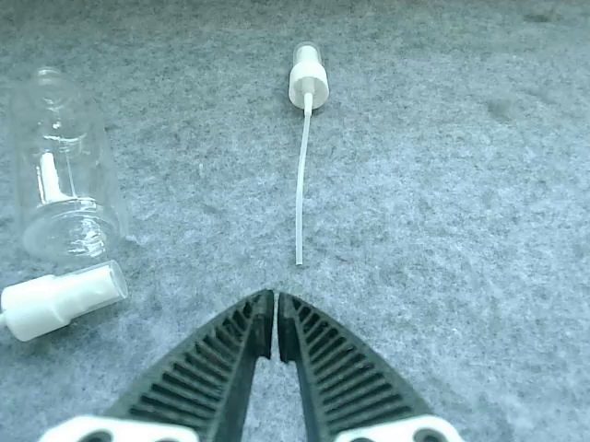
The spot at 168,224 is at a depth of 20 cm.
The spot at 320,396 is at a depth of 8 cm.
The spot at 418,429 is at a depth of 7 cm.
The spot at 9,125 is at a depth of 23 cm.
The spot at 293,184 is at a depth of 21 cm.
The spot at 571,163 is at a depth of 22 cm.
